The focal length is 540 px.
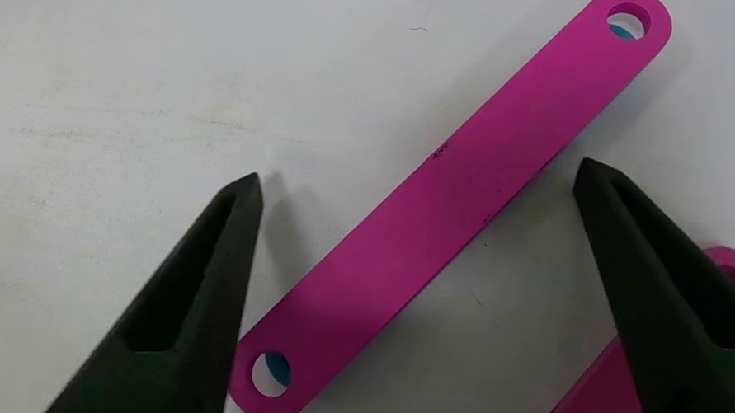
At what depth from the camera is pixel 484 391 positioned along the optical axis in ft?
0.38

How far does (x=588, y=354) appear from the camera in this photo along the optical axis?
115mm

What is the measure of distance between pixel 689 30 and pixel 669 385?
9.1 centimetres

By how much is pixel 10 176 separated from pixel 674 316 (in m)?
0.15

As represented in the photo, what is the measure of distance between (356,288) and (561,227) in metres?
0.05

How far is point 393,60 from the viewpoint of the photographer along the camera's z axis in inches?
5.40

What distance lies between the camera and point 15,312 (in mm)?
132

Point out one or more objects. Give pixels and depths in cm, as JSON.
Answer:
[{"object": "pink strip", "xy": [451, 204], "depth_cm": 11.6}]

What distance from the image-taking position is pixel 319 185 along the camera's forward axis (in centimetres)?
13.1

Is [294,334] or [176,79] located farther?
[176,79]

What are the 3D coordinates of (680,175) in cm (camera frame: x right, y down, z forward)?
(7.2, -0.7, 12.2)

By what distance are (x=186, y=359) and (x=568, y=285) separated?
8.3 centimetres

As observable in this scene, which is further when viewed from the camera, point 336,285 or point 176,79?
point 176,79

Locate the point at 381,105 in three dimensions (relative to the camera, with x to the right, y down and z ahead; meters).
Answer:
(0.003, -0.025, 0.135)

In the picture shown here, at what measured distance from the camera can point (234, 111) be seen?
0.455ft

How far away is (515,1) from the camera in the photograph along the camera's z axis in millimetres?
137

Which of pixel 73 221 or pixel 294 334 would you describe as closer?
pixel 294 334

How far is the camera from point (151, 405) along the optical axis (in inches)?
2.75
